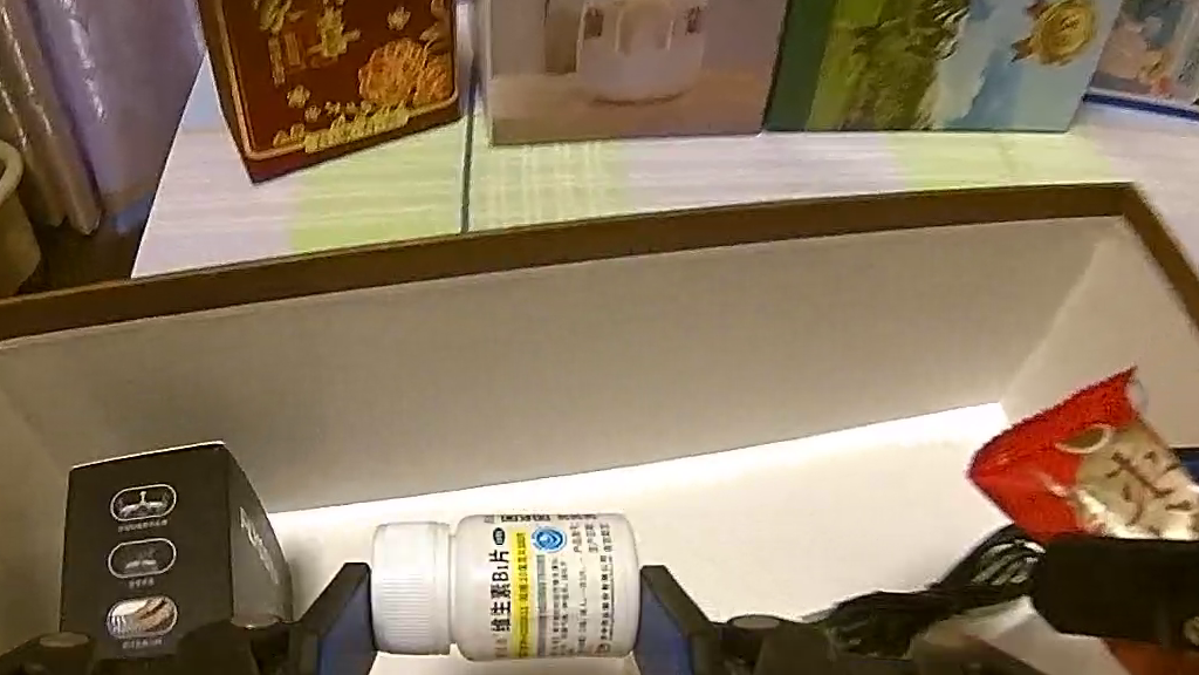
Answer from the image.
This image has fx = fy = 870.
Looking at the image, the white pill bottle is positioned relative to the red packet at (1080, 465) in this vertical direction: down.
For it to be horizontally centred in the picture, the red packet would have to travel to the left.
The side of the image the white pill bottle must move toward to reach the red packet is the right.
